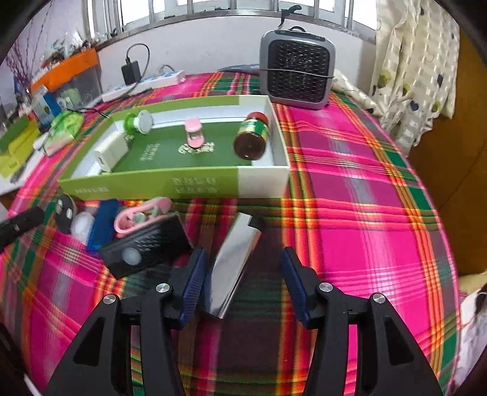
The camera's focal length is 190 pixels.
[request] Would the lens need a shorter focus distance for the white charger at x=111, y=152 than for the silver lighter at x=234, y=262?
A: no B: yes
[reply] A
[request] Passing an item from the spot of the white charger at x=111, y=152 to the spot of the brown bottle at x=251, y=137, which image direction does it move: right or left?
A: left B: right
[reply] B
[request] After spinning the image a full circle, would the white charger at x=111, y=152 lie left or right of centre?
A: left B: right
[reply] A
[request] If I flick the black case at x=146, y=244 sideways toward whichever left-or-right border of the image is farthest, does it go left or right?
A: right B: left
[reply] A
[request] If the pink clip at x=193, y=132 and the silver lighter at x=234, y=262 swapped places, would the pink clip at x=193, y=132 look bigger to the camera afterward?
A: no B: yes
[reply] B
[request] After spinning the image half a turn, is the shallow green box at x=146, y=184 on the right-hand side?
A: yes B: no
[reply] A
